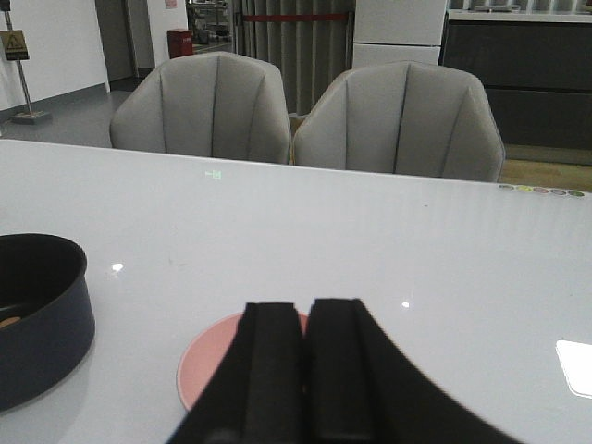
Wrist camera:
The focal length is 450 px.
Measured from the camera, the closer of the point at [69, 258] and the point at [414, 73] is the point at [69, 258].
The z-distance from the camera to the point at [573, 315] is 503 millimeters.
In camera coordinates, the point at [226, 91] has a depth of 1226 millimeters.
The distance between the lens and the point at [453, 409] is 70 millimeters.
